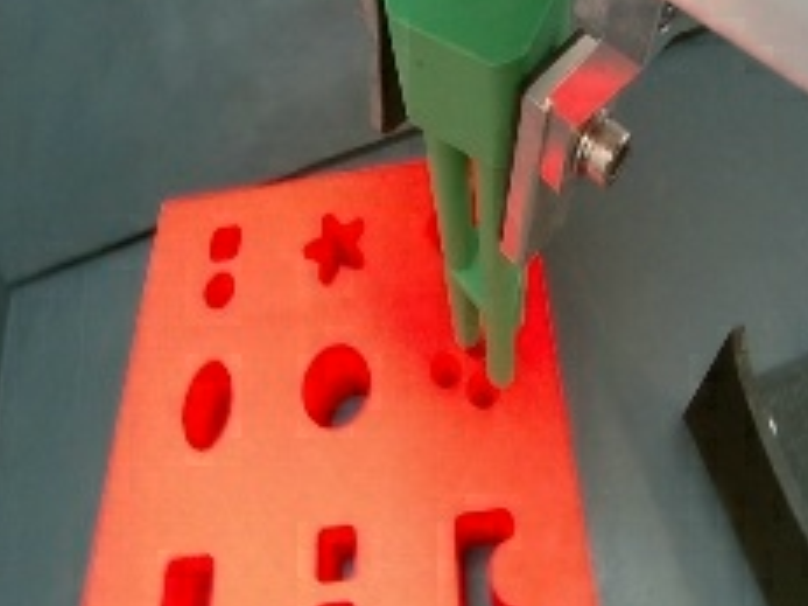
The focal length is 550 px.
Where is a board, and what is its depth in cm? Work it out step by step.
Location: (250, 471)
Endpoints: (113, 439), (568, 439)
Apparent span = 568 − 113 = 455 px
Actual span ≈ 23.1 cm
Depth = focal length × actual span / apparent span = 550 × 23.1 / 455 = 27.9 cm
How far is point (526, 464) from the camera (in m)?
0.26
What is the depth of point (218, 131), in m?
0.39
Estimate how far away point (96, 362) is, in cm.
36.2
